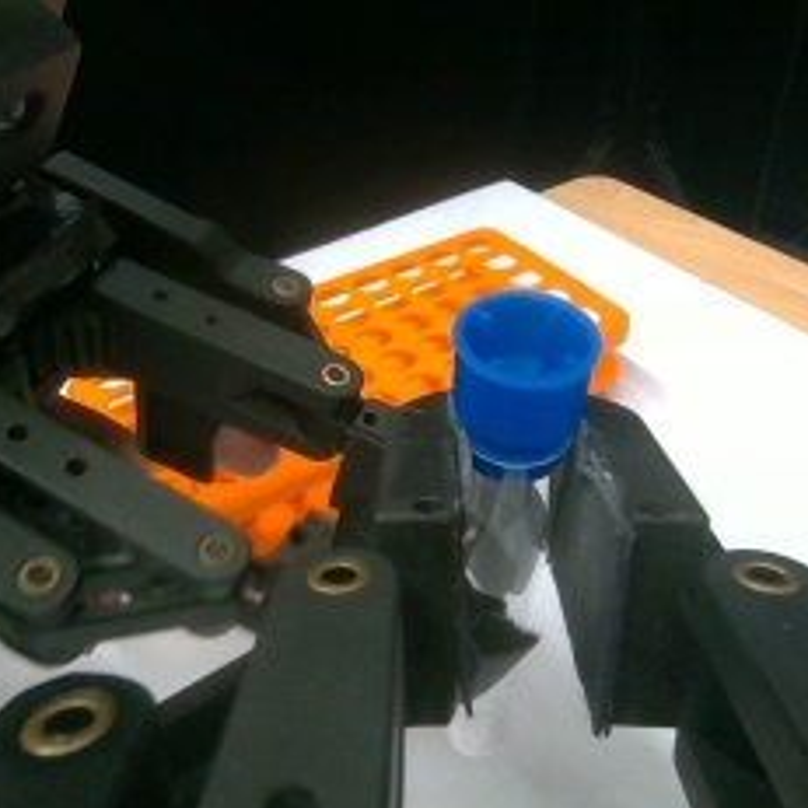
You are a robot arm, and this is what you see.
the blue cap at [529, 341] how wide 1.2cm
What is the longest measurement of the blue cap at [529, 341]? 1.8cm
